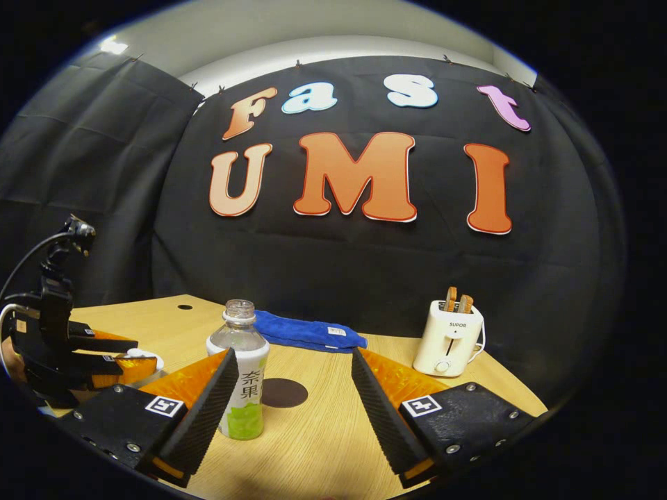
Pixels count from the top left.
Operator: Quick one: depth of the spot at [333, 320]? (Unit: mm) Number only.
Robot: 550
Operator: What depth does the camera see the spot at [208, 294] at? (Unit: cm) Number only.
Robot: 65.1
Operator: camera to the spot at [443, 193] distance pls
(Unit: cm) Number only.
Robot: 46.5
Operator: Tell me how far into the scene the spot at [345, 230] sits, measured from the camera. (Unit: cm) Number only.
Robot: 53.3
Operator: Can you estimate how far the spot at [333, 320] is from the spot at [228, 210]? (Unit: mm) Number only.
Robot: 494
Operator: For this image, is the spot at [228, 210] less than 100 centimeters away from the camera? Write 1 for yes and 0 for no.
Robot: 1
